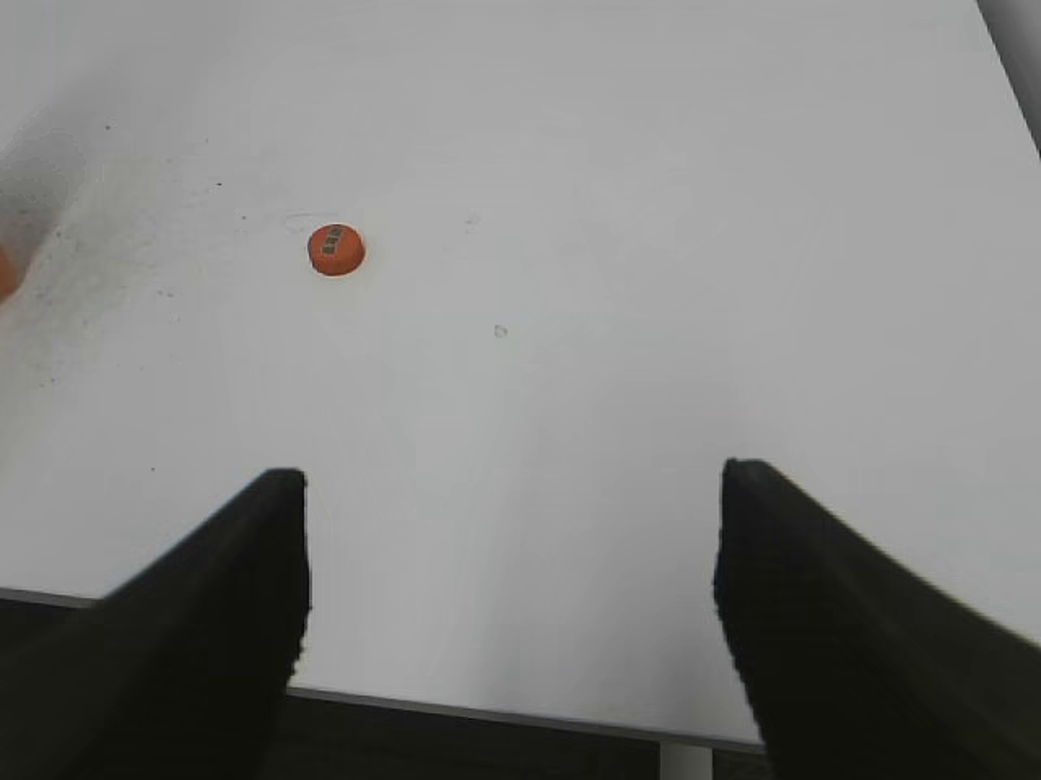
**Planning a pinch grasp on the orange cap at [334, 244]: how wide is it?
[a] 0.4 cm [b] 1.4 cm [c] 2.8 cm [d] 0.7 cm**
c

